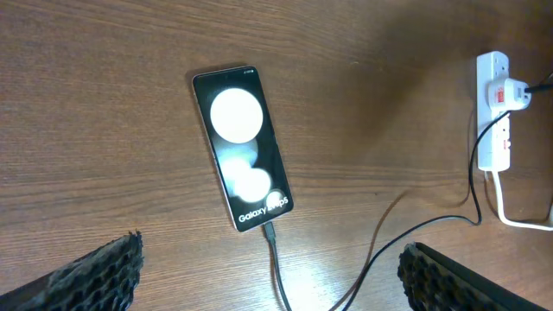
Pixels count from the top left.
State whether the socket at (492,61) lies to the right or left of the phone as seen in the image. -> right
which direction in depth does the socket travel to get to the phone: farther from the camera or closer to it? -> closer
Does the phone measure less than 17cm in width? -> yep
